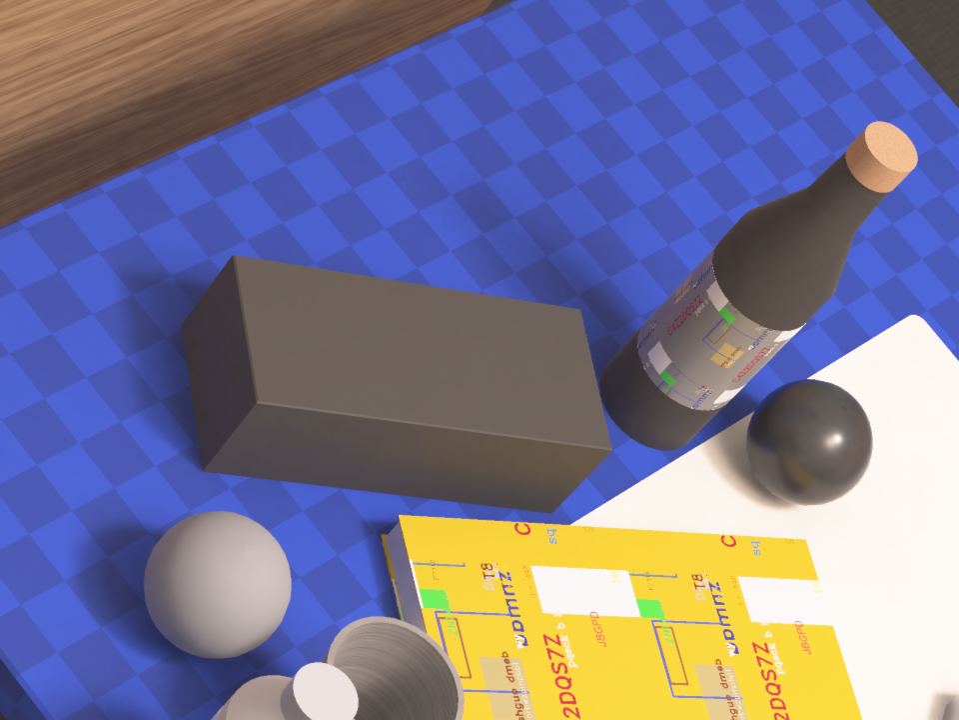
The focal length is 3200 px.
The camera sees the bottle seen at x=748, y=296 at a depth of 1.59 metres.
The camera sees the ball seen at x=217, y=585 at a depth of 1.42 metres.
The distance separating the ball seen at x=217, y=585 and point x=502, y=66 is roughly 0.47 metres.
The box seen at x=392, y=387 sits 1.53 metres from the camera.
